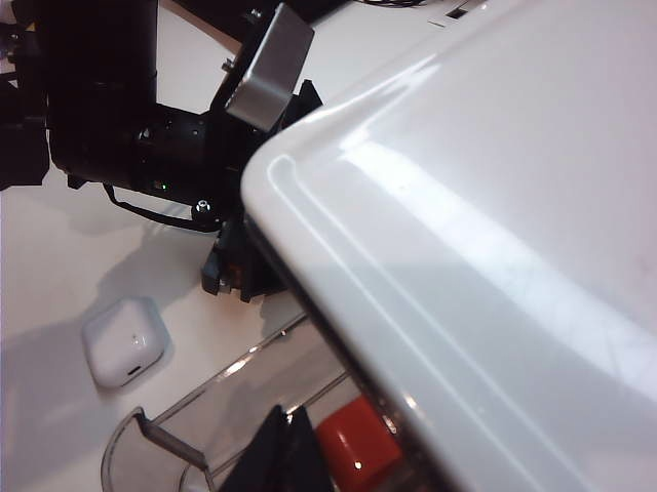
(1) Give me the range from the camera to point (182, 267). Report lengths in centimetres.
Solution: approximately 34.4cm
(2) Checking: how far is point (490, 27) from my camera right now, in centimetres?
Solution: approximately 13.0cm
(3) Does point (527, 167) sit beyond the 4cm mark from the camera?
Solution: yes
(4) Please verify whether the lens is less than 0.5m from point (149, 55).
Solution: yes
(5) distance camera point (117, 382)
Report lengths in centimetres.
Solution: approximately 28.0cm
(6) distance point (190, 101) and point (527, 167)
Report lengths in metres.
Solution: approximately 0.475m
